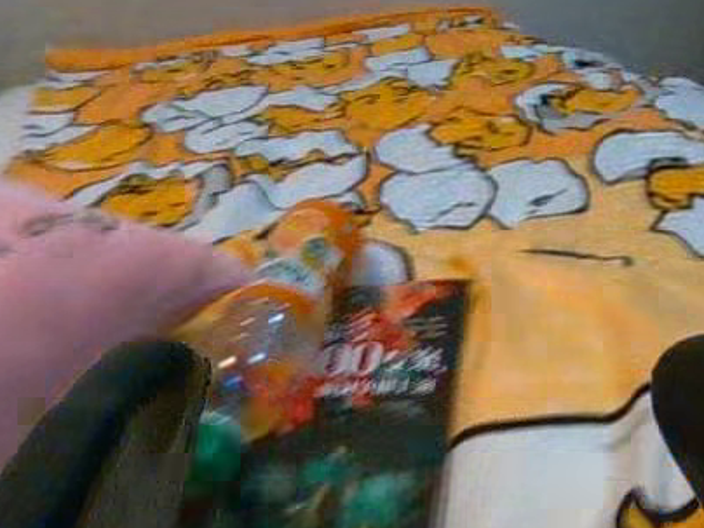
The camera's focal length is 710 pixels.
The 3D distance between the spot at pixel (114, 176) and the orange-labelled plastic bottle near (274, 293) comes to 46 cm.
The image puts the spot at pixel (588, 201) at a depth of 58 cm.
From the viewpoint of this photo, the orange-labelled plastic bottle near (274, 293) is 37 cm away.
